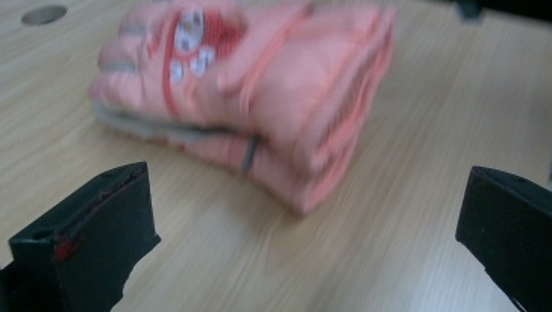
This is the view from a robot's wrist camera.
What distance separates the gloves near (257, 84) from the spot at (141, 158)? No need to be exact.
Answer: Around 113 mm.
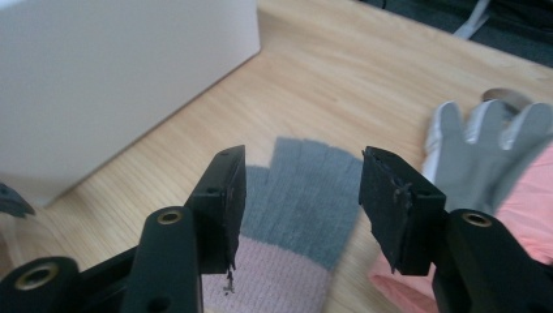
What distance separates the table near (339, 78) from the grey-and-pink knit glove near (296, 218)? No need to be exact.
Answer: Around 180 mm.
